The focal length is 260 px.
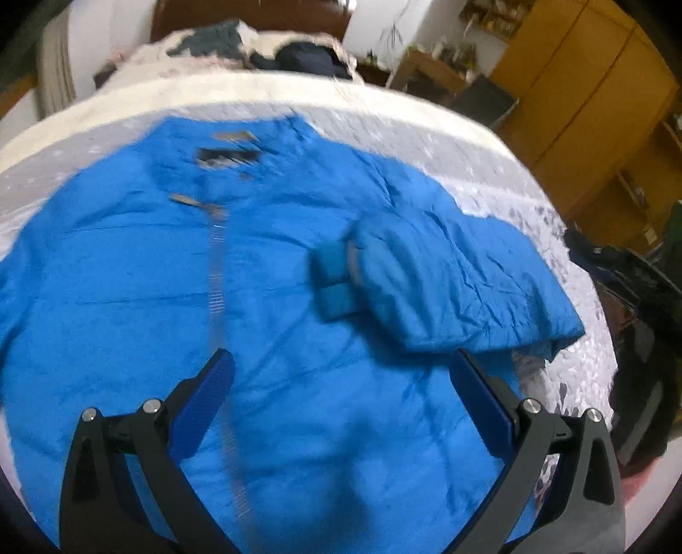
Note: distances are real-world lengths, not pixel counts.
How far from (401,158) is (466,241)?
0.177 m

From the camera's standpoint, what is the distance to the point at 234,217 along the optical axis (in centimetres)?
19.3

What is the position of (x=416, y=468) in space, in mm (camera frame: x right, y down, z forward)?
(47, 122, 133)

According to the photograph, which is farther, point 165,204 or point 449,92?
point 449,92

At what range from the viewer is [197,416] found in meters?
0.071

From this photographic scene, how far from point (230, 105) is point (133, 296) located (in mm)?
303

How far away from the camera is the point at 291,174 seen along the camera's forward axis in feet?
0.750

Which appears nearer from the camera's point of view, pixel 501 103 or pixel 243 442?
pixel 243 442

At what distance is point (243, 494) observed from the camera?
10.4 centimetres

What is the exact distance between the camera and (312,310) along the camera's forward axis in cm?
17.4

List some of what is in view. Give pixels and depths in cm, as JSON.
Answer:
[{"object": "grey patterned bedspread", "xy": [503, 170], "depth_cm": 45.3}, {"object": "bright blue zip-up jacket", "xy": [264, 273], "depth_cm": 17.8}, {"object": "cuff", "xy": [336, 277], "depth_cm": 17.9}]

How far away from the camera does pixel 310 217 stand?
21.2cm

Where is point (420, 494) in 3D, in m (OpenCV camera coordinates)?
(0.050, 0.139, 0.123)

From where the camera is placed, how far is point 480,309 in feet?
0.589

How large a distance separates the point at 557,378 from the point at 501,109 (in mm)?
1684

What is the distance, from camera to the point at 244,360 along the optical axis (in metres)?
0.146

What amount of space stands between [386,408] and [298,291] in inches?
3.84

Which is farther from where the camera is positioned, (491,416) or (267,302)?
(267,302)
